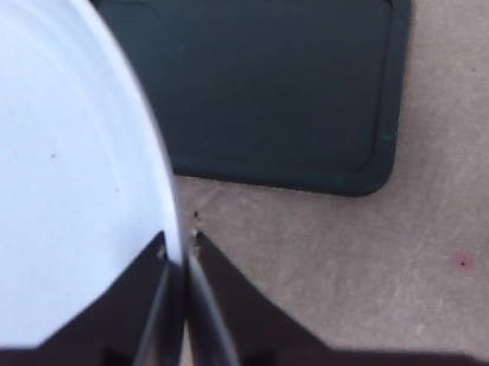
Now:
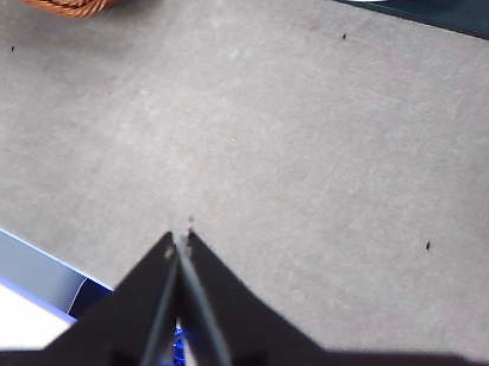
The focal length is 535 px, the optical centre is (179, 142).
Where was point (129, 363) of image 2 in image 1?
on the gripper
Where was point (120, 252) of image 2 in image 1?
out of view
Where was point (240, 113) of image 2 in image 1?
hidden
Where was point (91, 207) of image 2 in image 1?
out of view
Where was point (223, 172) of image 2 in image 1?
out of view
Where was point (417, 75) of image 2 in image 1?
[284, 247]
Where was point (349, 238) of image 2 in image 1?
out of view
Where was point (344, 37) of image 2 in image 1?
[200, 213]
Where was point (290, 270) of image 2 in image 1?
out of view
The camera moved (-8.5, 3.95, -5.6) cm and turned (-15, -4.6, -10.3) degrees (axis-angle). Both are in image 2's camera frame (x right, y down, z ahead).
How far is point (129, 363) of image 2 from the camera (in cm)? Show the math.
In image 1: it moves with the camera, so can't triangulate
Estimated depth ~ 7.0 cm
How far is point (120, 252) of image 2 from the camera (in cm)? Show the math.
In image 1: out of view, so can't triangulate
Estimated depth ~ 43.1 cm
